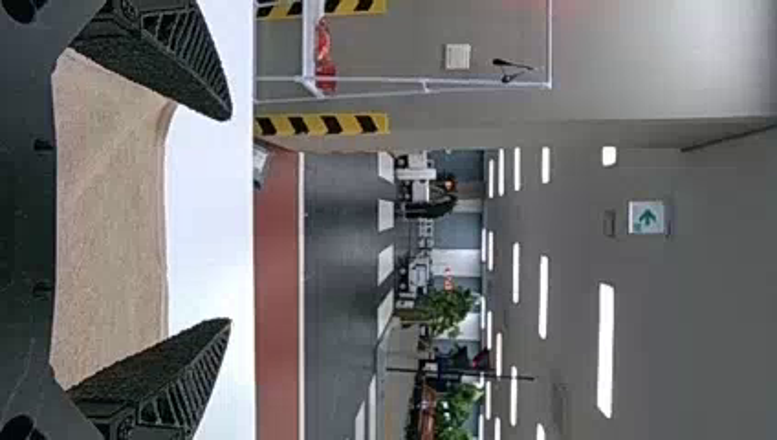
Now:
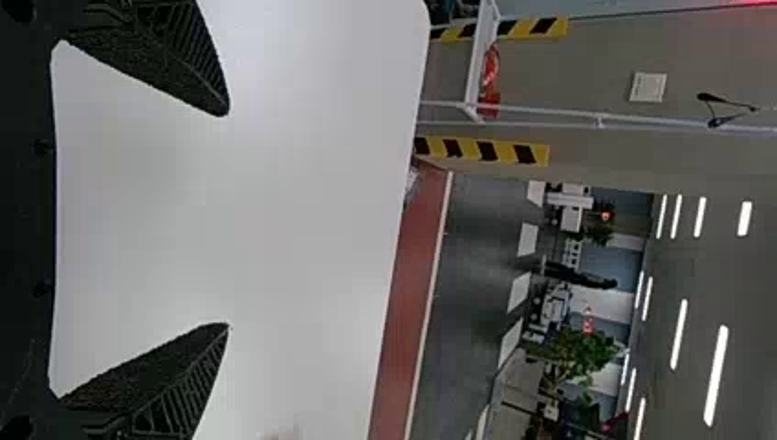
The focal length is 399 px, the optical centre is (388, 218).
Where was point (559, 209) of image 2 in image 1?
[409, 184]
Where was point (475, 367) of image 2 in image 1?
[357, 342]
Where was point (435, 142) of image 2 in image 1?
[280, 120]
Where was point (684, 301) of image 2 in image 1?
[516, 244]
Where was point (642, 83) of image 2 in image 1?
[452, 53]
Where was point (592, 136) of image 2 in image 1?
[422, 102]
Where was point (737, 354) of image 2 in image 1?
[555, 276]
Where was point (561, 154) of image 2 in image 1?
[399, 122]
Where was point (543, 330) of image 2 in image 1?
[412, 296]
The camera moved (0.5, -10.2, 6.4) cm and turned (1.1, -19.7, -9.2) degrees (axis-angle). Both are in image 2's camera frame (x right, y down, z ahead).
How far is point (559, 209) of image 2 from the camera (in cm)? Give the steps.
In image 1: (409, 184)
Lens distortion: small
Corrected for the turn = (409, 184) rotated by (-1.1, 19.7, 9.2) degrees = (559, 205)
Parallax in y = 205 - 209 = -4 px, too small to triangulate
Depth ≈ 974.1 cm
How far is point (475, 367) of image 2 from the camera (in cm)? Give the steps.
In image 1: (357, 342)
Lens distortion: small
Corrected for the turn = (357, 342) rotated by (-1.1, 19.7, 9.2) degrees = (475, 358)
Parallax in y = 358 - 367 = -9 px, too small to triangulate
Depth ≈ 500.1 cm
